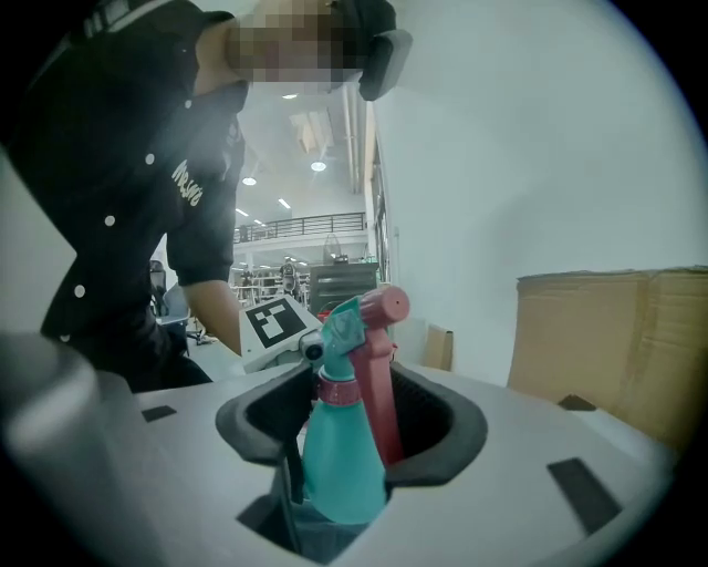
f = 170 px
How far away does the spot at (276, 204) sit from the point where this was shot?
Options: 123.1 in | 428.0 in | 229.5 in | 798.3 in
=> 229.5 in
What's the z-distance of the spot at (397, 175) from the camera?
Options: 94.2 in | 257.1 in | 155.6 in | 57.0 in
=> 57.0 in
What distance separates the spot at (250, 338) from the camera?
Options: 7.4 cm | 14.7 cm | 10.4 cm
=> 14.7 cm
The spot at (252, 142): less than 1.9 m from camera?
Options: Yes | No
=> No
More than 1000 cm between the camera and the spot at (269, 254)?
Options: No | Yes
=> No
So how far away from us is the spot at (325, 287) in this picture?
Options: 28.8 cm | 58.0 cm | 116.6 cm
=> 116.6 cm
